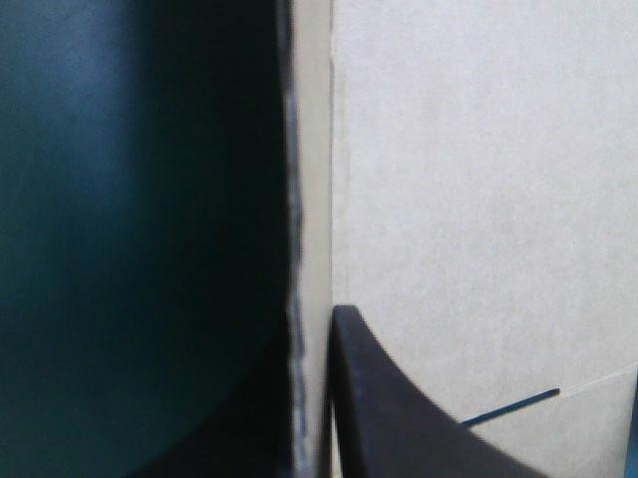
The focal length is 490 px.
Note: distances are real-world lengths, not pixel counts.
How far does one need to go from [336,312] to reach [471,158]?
10.5 centimetres

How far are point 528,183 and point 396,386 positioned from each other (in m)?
0.150

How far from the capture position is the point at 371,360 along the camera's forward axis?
90 millimetres

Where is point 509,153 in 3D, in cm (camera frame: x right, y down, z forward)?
(7.7, -2.4, 19.7)

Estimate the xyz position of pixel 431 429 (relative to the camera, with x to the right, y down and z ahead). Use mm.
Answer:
(16, 30, 68)

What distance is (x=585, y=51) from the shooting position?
20.6 cm

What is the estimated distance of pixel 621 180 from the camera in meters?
0.228

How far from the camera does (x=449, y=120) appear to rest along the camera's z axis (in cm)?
18.2

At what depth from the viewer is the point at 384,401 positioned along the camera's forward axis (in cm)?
7.6

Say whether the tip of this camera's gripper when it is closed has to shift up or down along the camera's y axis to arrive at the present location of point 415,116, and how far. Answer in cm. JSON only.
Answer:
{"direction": "up", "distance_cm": 6.7}

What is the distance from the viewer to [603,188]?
0.224 metres

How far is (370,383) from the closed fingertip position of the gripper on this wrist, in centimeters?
3.9

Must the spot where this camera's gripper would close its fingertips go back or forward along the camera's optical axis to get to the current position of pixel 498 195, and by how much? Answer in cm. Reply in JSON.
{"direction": "forward", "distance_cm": 7.9}

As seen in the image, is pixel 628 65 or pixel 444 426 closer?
pixel 444 426

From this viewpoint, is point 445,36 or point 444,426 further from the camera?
point 445,36

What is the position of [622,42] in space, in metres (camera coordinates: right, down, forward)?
(0.132, -0.074, 0.214)

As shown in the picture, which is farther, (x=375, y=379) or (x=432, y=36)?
(x=432, y=36)

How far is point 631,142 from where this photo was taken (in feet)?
0.745

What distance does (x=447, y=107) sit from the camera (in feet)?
0.593

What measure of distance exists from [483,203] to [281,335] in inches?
4.89

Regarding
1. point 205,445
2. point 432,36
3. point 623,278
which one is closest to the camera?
point 205,445

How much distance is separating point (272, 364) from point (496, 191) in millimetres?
140

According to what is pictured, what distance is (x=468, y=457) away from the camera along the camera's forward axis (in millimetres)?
61

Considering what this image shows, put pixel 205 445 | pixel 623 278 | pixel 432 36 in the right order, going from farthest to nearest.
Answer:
pixel 623 278 → pixel 432 36 → pixel 205 445

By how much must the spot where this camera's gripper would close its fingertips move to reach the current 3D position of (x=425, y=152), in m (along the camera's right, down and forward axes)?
(0.039, -0.054, 0.060)
